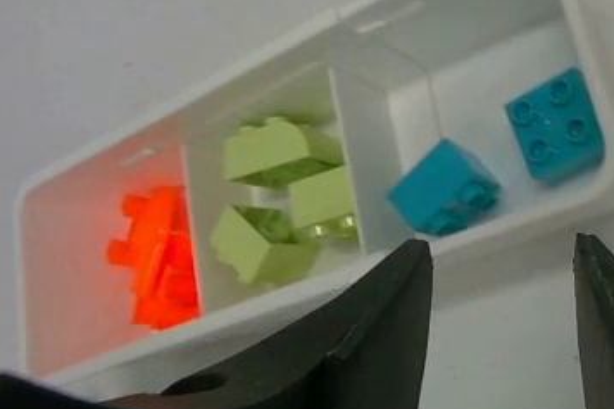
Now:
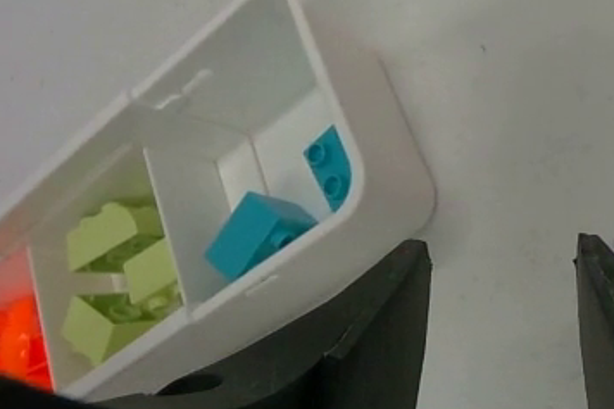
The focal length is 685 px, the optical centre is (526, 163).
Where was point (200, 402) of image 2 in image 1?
on the gripper
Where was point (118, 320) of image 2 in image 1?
[268, 238]
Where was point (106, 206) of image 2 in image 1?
[271, 119]
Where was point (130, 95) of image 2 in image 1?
[338, 14]
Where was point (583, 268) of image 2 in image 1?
on the gripper
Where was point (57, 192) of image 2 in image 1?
[231, 98]
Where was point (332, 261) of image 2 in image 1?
[533, 230]
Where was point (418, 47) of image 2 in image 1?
out of view
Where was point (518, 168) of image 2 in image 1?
out of view
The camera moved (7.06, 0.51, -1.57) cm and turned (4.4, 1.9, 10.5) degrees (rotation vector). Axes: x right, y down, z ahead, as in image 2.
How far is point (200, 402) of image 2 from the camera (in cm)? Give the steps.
In image 1: it moves with the camera, so can't triangulate
Estimated depth: about 6.4 cm
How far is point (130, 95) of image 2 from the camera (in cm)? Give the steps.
In image 1: (338, 14)
Lens distortion: small
Corrected for the turn = (338, 14) rotated by (-4.4, -1.9, -10.5) degrees = (297, 105)
Shift in x = 297 - 130 = 167 px
Pixels from centre = 297 - 526 = -229 px
Depth = (focal length * move right - pixels from centre * move ahead) / shift = (685 * 7.06 - (-229) * (-1.57)) / 167 = (4836.1 - 359.53) / 167 = 4476.57 / 167 = 26.8 cm
